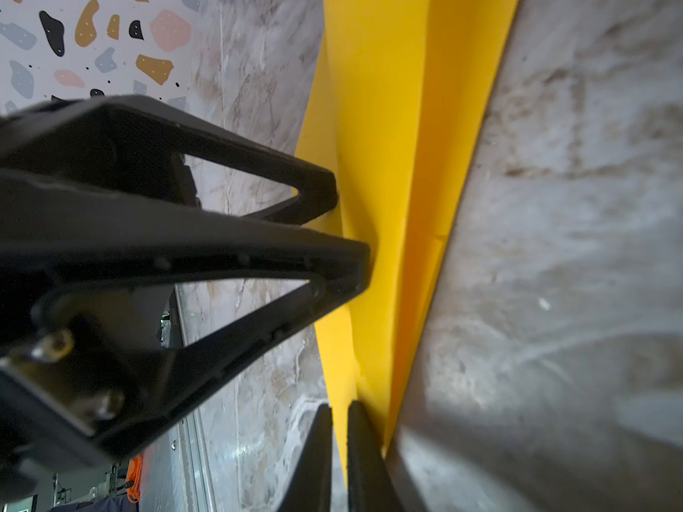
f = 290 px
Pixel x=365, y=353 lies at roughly 9.2 centimetres from the camera.
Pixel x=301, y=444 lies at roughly 12.8 centimetres from the camera.
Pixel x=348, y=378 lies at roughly 9.9 centimetres from the camera.
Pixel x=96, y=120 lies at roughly 8.7 centimetres from the camera.
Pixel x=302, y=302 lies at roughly 7.8 centimetres from the camera.
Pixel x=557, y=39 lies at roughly 6.0 centimetres from the camera.
